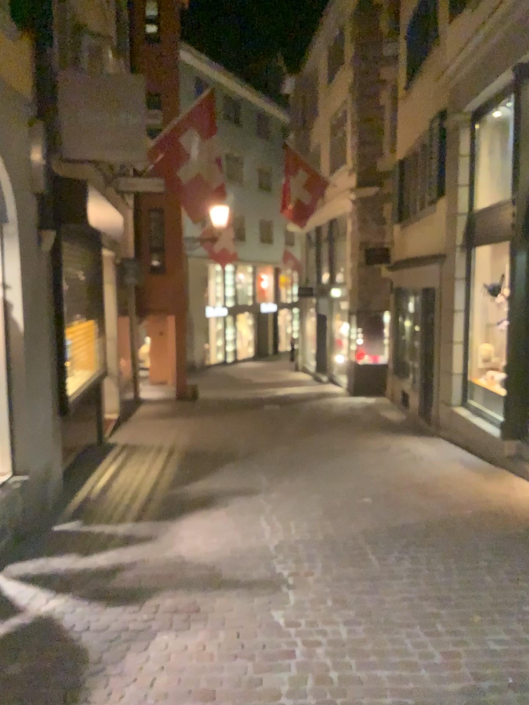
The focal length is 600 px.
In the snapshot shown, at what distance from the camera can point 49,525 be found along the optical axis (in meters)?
4.72

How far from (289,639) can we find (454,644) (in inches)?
33.1

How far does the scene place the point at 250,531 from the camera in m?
4.70

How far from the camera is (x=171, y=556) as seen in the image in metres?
4.18

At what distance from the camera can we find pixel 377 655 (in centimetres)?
292

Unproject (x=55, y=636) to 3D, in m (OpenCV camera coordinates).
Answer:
(-1.08, 1.51, 3.09)

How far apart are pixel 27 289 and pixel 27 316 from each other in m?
0.22

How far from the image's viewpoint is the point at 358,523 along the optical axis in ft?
16.0

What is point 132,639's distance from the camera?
307 cm

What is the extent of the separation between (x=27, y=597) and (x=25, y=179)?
3.18 metres

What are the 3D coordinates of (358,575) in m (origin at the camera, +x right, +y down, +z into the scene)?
(0.62, 1.50, 3.87)

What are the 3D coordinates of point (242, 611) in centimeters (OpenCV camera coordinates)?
(-12, 151, 337)

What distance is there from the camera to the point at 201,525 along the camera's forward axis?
480 cm

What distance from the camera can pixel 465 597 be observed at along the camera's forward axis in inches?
139

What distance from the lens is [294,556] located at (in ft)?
13.8
